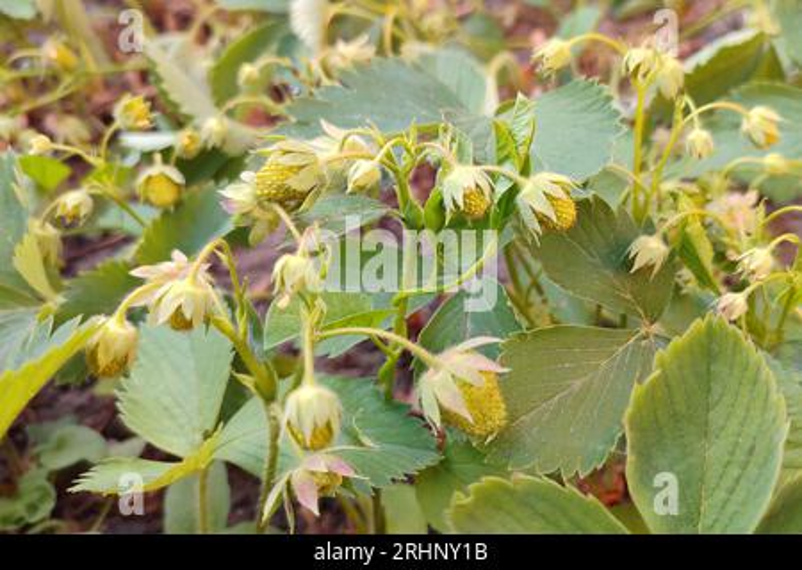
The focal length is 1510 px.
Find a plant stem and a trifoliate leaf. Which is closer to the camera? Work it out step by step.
Plant stem: at (638, 152), depth ≈ 37.5 cm
Trifoliate leaf: at (706, 435), depth ≈ 29.8 cm
Depths: 29.8 < 37.5
Closer to the camera: trifoliate leaf
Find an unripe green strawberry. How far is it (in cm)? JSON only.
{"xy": [480, 408], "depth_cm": 31.3}
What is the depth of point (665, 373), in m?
0.303
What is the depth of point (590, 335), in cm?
34.5
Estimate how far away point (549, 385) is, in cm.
33.8
